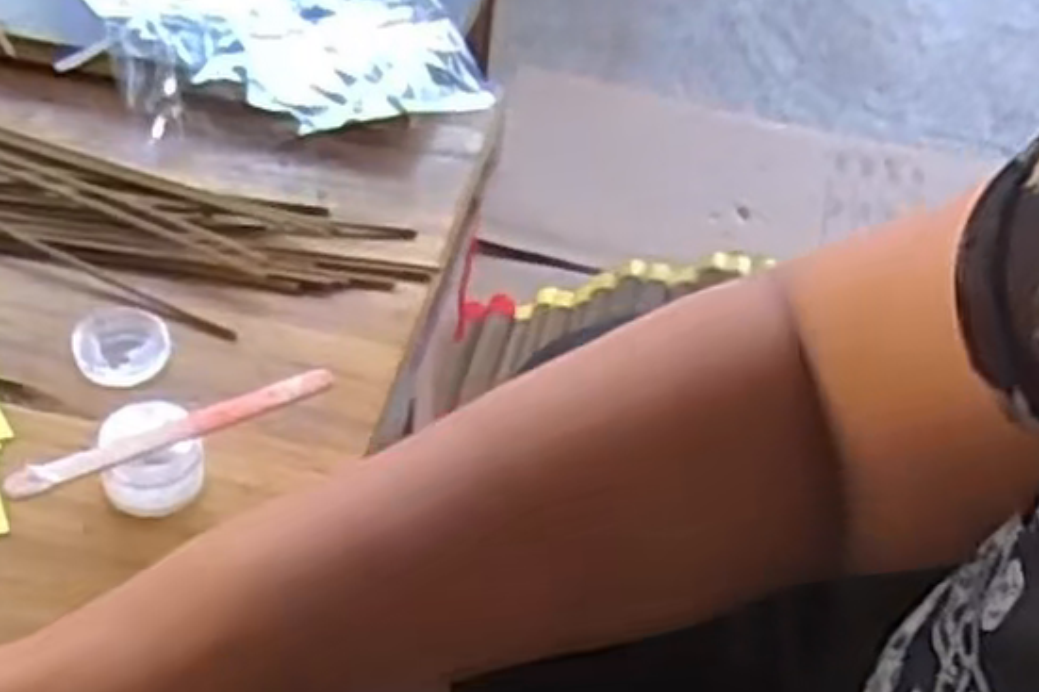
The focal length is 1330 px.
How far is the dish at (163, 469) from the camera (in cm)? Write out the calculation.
Endpoints: (151, 400), (151, 519)
True size ≈ 4.3 cm
Size in pixels = 519 - 400 = 119 px
Distance from the camera = focal length * true size / size in pixels = 1330 * 4.3 / 119 = 48.1 cm
